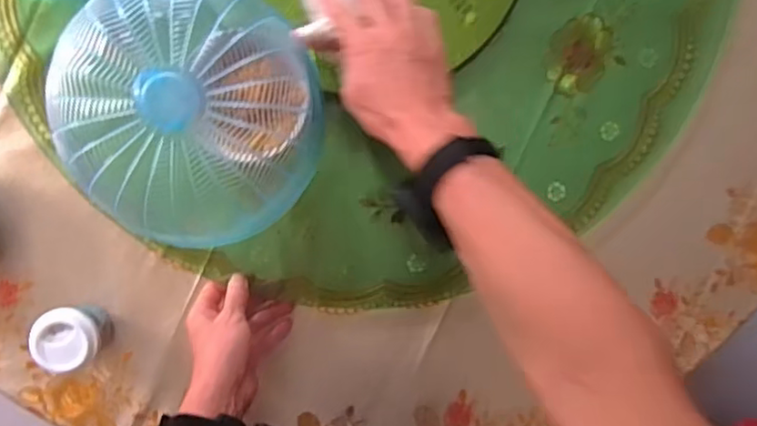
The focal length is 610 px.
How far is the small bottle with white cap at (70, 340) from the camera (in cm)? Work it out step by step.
Endpoints: (27, 337), (113, 337)
Real size ~ 8.3 cm
Size in the image = 113 - 27 = 86 px
Depth = focal length * real size / size in the image = 610 * 8.3 / 86 = 58.9 cm
